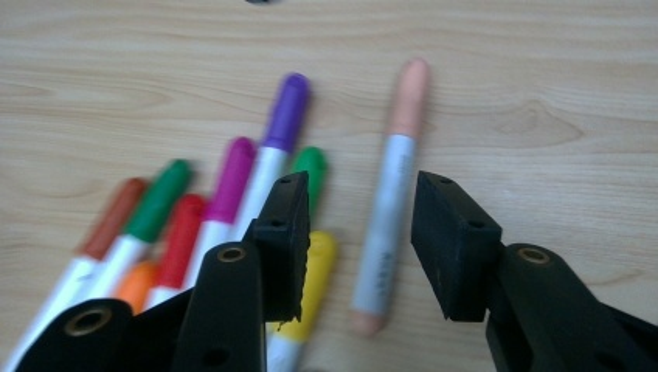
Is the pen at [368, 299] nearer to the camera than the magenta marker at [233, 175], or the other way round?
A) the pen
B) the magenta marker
A
